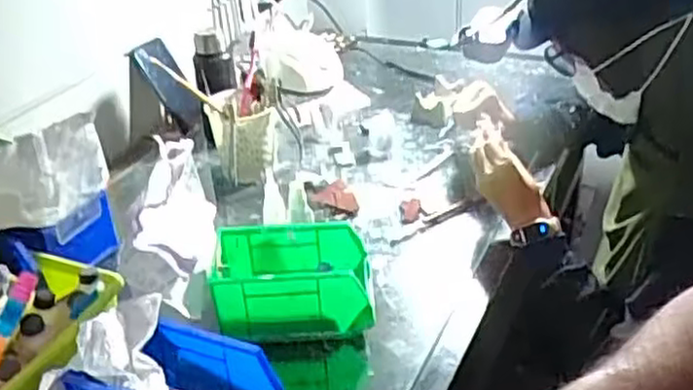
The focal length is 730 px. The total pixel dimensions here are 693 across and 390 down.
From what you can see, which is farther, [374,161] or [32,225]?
[374,161]

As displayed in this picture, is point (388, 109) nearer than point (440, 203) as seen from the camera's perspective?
No

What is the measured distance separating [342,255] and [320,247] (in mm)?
27

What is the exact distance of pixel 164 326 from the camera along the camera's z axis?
26.92 inches

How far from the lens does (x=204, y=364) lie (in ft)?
2.28

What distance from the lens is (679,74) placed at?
735 mm

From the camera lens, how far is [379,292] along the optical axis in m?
0.85

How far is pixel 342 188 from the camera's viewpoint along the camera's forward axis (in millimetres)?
1021

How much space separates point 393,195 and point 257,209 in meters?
0.19

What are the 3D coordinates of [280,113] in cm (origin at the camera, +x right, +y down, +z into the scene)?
(-9.4, -11.7, 104.0)

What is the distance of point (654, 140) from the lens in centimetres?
75.7

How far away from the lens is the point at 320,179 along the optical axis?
103.6 cm

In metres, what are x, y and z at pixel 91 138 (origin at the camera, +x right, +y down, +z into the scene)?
(-0.302, -0.067, 0.858)

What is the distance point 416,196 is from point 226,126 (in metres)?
0.28

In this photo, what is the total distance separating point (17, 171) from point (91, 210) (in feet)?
0.49

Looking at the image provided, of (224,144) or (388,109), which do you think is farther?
(388,109)

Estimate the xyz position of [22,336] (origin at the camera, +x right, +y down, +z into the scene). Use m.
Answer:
(-0.311, 0.135, 0.695)

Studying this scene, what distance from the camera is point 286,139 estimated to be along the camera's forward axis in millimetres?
1156

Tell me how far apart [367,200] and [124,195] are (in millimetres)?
396

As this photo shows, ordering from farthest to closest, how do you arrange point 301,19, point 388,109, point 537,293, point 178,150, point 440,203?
point 301,19 → point 388,109 → point 440,203 → point 537,293 → point 178,150

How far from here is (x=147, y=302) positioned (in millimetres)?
683

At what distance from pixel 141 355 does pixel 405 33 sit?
1.39 meters

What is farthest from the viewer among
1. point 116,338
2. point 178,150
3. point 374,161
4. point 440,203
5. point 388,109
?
point 388,109
